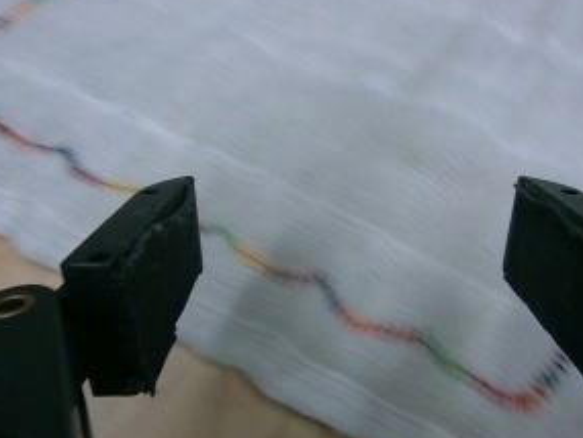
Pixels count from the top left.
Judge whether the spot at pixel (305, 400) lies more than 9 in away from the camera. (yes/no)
no
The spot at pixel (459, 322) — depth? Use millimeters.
118 mm
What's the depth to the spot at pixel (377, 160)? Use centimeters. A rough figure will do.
14 cm
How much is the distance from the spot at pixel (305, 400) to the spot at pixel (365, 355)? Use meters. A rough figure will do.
0.02 m
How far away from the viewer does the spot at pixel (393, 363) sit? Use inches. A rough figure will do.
5 in
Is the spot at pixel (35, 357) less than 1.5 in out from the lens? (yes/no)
no
